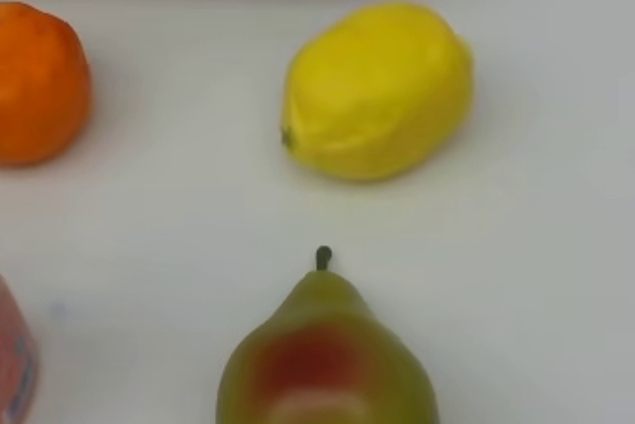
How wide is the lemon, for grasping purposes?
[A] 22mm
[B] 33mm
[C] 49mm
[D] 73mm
D

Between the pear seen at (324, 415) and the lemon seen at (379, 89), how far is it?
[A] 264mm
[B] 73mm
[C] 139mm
C

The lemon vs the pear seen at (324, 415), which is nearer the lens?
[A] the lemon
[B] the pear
B

